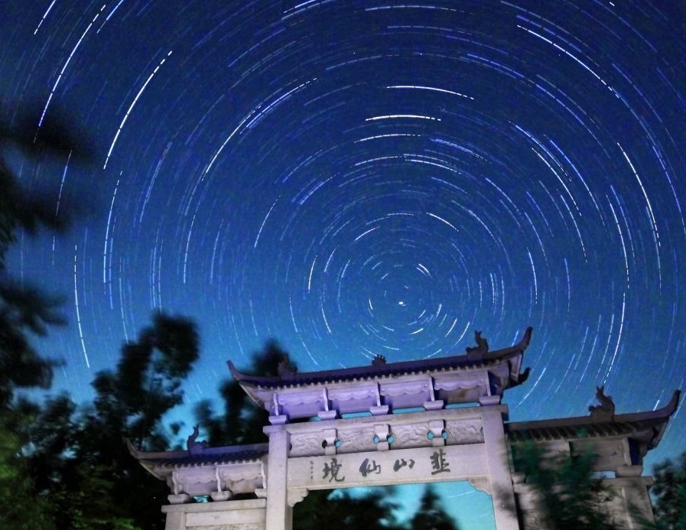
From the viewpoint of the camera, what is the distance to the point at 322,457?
16.2 m

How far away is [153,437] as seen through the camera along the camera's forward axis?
24529mm

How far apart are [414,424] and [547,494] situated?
5.56 m

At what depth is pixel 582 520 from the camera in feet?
30.3

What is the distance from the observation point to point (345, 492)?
27289 mm

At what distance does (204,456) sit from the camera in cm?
1694

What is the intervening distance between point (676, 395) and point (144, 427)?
17.2 meters

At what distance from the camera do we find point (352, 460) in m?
16.0

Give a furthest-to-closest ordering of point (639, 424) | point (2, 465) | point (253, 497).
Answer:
point (253, 497), point (639, 424), point (2, 465)

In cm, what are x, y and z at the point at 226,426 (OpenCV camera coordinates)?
(-447, 616, 2760)

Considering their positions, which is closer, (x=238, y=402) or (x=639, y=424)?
(x=639, y=424)

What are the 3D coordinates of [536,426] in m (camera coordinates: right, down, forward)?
(4.21, 3.46, 15.38)

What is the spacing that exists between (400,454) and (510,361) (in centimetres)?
320

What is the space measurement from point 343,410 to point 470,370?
10.4ft

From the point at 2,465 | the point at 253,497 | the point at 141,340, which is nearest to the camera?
the point at 2,465

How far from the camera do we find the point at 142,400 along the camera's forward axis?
81.6ft

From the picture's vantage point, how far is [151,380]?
25899mm

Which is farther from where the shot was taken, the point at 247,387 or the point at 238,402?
the point at 238,402

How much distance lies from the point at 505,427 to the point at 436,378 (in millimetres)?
1804

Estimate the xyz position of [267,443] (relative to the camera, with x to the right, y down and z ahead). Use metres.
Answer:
(-1.74, 4.08, 16.56)

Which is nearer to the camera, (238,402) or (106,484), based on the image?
(106,484)

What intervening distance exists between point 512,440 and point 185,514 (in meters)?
7.60

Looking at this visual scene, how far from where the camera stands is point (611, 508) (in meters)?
13.3
